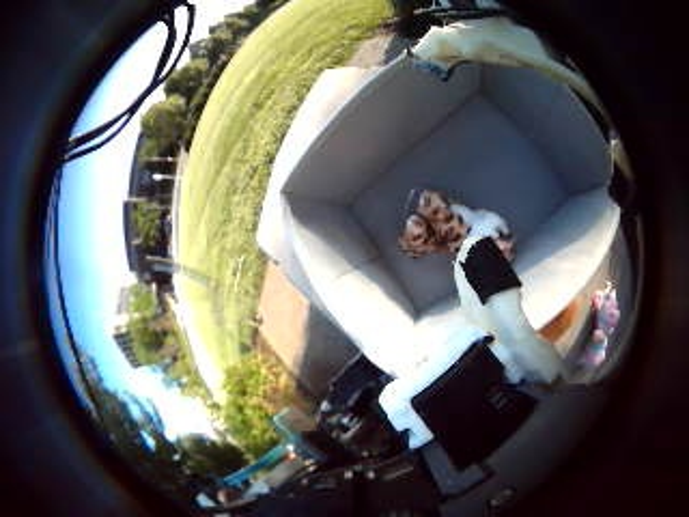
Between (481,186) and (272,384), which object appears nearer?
(481,186)

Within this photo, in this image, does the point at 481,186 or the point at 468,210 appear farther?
the point at 481,186

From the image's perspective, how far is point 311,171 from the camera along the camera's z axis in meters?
0.167

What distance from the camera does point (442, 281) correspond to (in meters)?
0.224

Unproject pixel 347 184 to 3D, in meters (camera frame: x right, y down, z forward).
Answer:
(0.006, -0.100, 0.223)

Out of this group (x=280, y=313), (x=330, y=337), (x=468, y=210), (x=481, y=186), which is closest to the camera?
(x=468, y=210)

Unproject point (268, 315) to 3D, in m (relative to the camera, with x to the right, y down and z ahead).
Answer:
(-0.802, 0.653, 1.583)

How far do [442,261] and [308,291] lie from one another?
314mm

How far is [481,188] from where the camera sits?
6.99 inches

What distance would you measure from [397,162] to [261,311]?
1906 mm

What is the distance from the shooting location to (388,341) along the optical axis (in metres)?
0.151

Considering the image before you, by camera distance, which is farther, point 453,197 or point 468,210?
point 453,197

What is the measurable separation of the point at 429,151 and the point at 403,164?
46 millimetres

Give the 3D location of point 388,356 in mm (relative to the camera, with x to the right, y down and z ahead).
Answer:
(42, 96, 135)

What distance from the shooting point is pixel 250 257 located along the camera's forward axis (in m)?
1.597

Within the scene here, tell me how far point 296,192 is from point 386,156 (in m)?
0.137

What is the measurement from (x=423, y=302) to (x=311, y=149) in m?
0.261

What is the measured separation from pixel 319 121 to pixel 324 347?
136.9 cm

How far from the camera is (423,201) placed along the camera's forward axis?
5.94 inches

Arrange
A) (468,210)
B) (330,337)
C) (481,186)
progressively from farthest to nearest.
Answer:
1. (330,337)
2. (481,186)
3. (468,210)

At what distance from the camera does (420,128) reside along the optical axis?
0.180m

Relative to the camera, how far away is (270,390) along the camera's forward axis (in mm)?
1376

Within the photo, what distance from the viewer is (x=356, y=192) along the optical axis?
25.5cm
